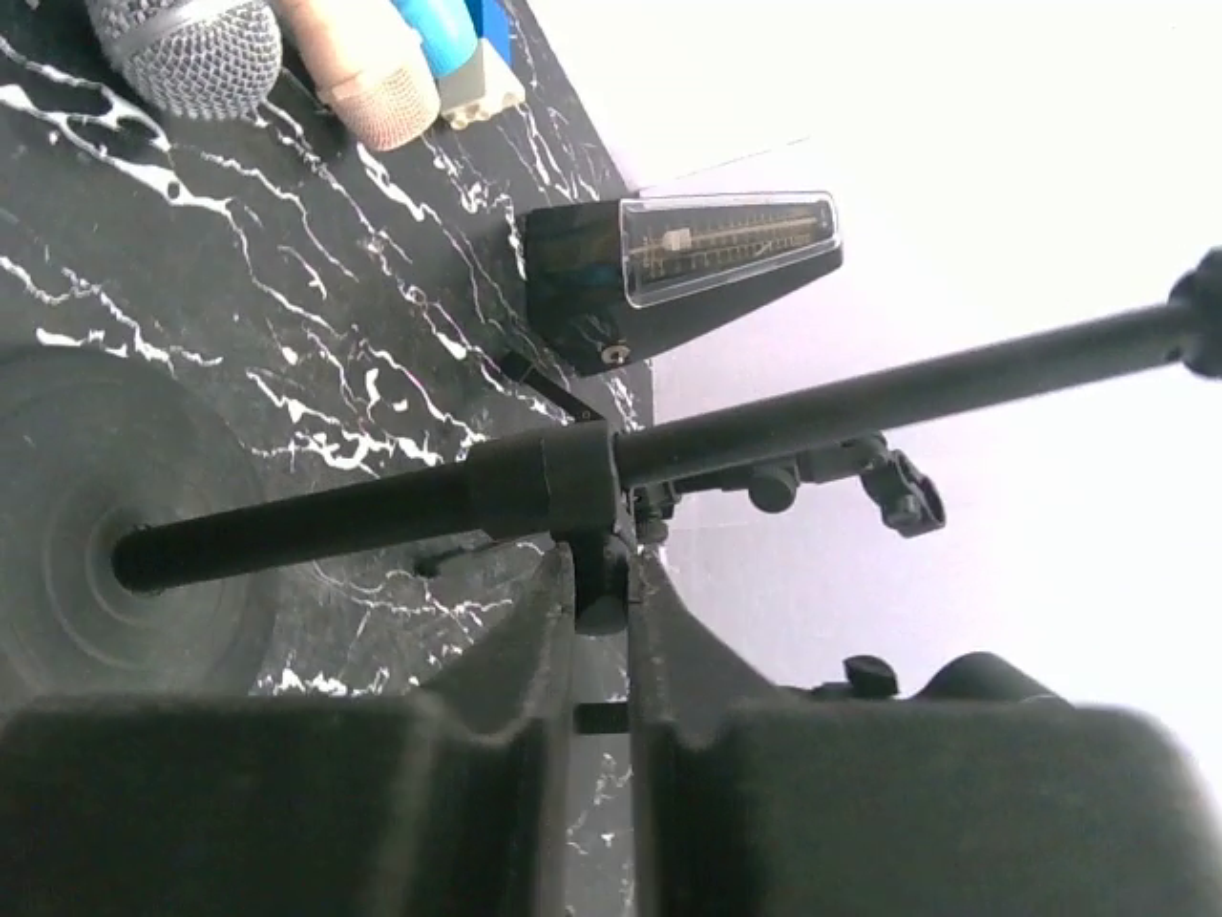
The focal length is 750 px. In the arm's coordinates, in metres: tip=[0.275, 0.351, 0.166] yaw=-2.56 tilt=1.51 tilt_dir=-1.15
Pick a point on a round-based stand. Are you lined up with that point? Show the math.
Round-based stand: pixel (111, 449)
Where the gripper would land if lowered vertically: (604, 565)
Gap right in the picture ≈ -0.025 m
Gap up in the picture ≈ 0.040 m
Picture right, in the arm's axes = (cos(yaw), sin(yaw)) = (cos(-2.56), sin(-2.56)) = (-0.836, -0.549)
Picture up, in the arm's axes = (-sin(yaw), cos(yaw)) = (0.549, -0.836)
Move = gap right × picture right + gap up × picture up = -0.025 × (-0.836, -0.549) + 0.040 × (0.549, -0.836) = (0.043, -0.020) m
New position = tip + move = (0.275, 0.351) + (0.043, -0.020) = (0.318, 0.331) m
Distance to move = √(0.043² + (-0.020)²) = 0.047 m
Lined up (within 0.02 m)? 0.047 ≥ 0.02, so no
